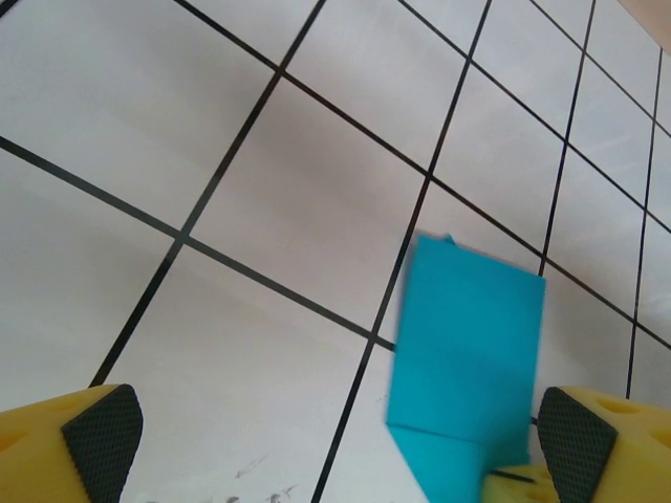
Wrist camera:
The paper at [467, 356] right of the gripper?
Yes.

How far should I advance the hand so its fingertips are level with the paper at [467, 356]? Answer in a sentence.
The paper at [467, 356] lies ahead of the gripper tips, along the gripper axis, by 108 mm.

